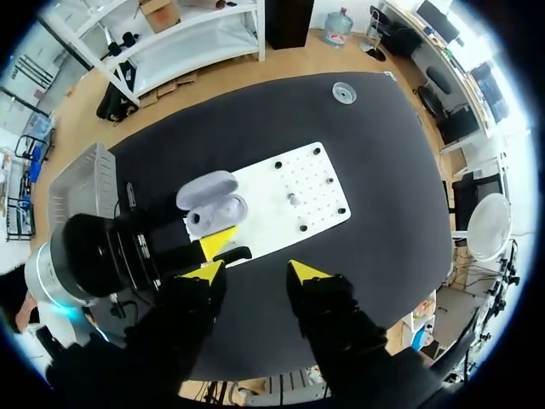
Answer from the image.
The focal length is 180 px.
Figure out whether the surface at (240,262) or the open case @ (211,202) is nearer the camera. the open case @ (211,202)
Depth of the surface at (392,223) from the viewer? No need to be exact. 32cm
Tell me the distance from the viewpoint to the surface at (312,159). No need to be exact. 33cm
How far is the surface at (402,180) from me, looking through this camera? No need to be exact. 33cm
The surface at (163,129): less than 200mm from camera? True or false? false
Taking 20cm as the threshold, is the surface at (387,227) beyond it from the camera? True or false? true
